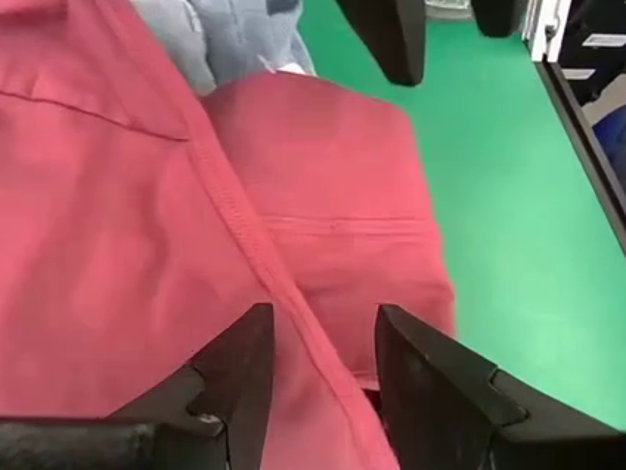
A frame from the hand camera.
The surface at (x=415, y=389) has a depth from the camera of 82 mm.
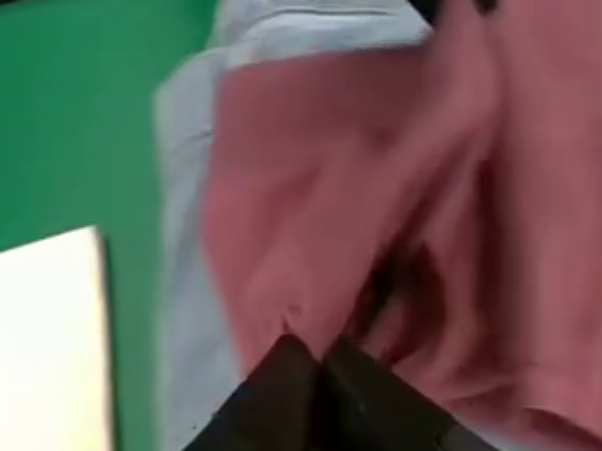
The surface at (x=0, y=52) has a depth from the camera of 342 mm.
